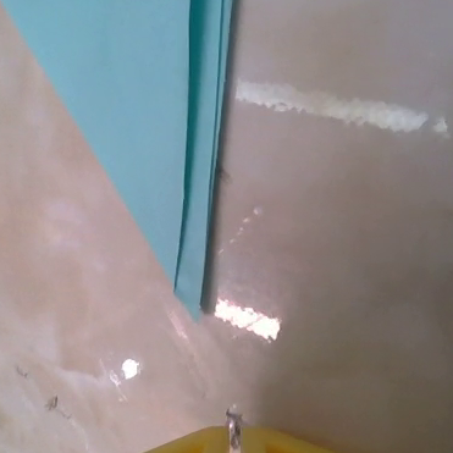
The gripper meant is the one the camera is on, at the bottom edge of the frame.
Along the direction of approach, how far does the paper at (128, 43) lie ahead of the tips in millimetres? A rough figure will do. About 28 millimetres, forward only.
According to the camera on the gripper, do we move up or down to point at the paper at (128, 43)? Up, in the image.
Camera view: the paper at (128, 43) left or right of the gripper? My answer: left.
